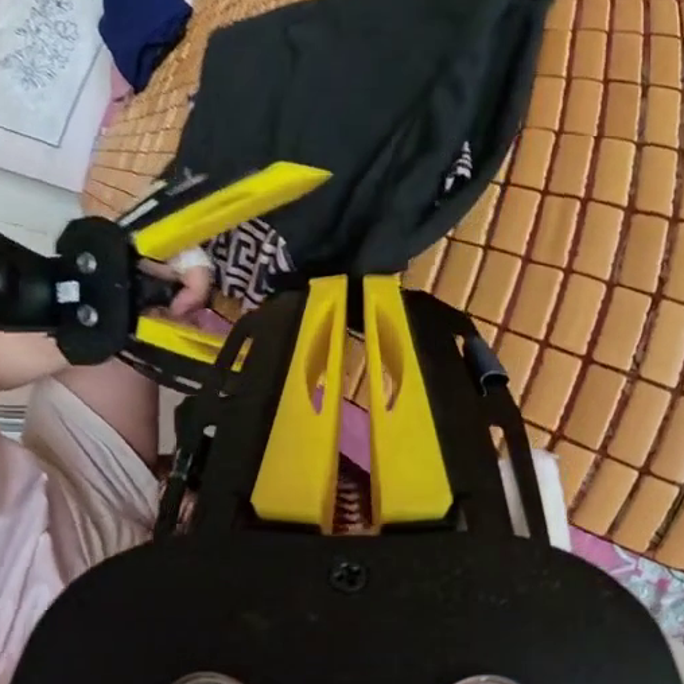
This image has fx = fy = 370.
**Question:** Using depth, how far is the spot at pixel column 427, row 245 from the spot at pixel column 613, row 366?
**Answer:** ~12 cm.

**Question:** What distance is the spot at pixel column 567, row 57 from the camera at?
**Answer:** ~16 cm.

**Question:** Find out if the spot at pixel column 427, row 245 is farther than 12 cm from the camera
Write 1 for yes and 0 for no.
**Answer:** 1

